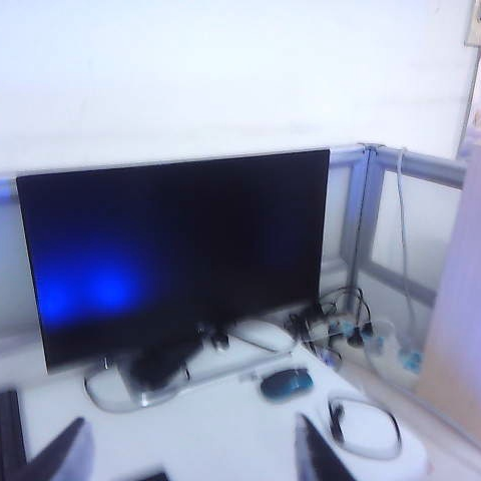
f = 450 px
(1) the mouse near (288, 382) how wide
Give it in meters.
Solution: 0.051 meters
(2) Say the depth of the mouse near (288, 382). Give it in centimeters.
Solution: 80.2 centimeters
